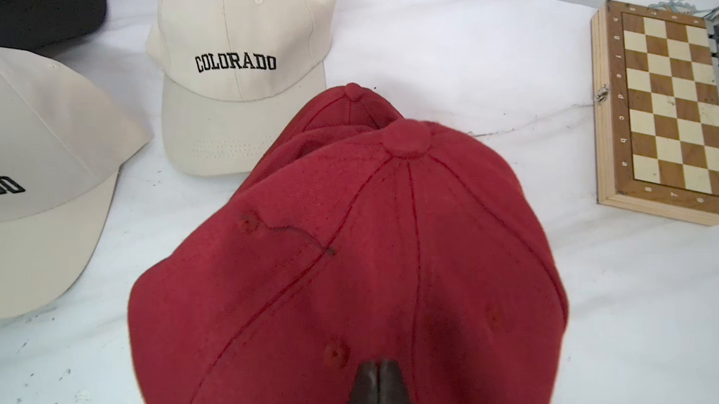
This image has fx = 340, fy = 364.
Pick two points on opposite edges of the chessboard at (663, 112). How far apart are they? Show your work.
Actual size ≈ 24.4 cm
Edge pixels: (660, 9), (668, 217)
Apparent size = sqrt((668 - 660)^2 + (217 - 9)^2) = 208 px
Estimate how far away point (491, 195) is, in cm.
11.9
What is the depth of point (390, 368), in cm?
8.8
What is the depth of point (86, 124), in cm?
29.7
